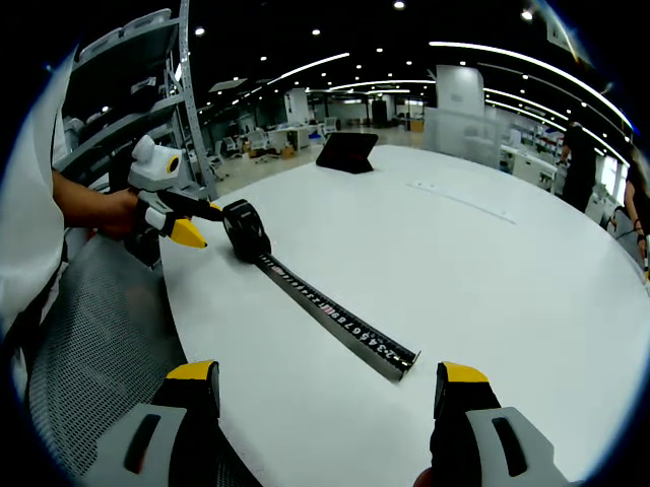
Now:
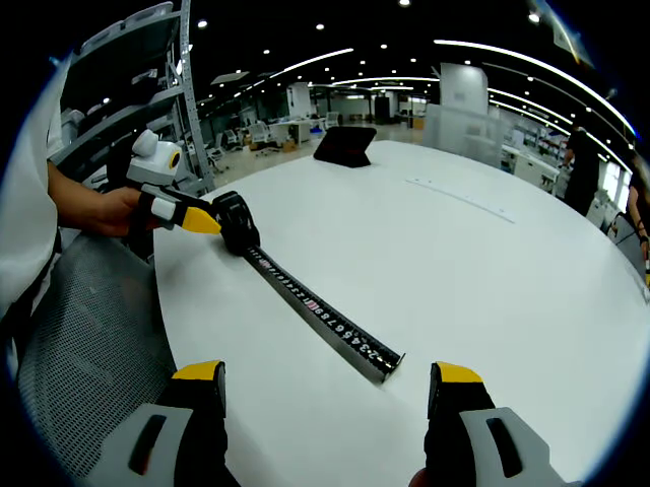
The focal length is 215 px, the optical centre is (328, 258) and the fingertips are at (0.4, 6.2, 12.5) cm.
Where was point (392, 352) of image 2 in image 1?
[407, 351]
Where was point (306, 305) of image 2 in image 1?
[322, 310]
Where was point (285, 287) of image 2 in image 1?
[300, 293]
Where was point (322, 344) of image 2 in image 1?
[337, 345]
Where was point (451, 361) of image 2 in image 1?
[457, 361]
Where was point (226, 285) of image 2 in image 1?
[237, 291]
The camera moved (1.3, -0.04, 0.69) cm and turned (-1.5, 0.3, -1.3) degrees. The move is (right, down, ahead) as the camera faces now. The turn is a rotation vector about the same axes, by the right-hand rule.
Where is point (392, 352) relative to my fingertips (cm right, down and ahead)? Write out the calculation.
Same point in image 1: (407, 351)
Lens distortion: too large to triangulate
Estimated depth ≈ 16.1 cm
Right of the camera ≈ 5.3 cm
Down from the camera ≈ 7.9 cm
Offset = (right, down, depth) - fingertips = (5.3, 7.9, 16.1) - (0.4, 6.2, 12.5) = (4.9, 1.7, 3.6) cm
Between the fingers? no
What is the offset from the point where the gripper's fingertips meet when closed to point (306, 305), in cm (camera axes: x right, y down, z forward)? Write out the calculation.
Same point in image 1: (322, 310)
Lens distortion: small
Without the rotation = (322, 310) rotated by (1.5, -0.3, 1.3) degrees = (320, 304)
Shift in x = 320 - 306 = 14 px
Pixels from centre = 320 - 328 = -8 px
Depth = (focal length · move right - pixels from centre · move ahead) / shift = (215 · 1.3 - (-8) · 0.69) / 14 = (279.5 - (-5.52)) / 14 = 285.02 / 14 = 20.4 cm
Right of the camera = (x - centre x) · depth / focal length = (306 - 328) · 20.4 / 215 = -2.1 cm
Down from the camera = (y - centre y) · depth / focal length = (305 - 258) · 20.4 / 215 = 4.5 cm
Offset = (right, down, depth) - fingertips = (-2.1, 4.5, 20.4) - (0.4, 6.2, 12.5) = (-2.5, -1.7, 7.9) cm
Between the fingers? no
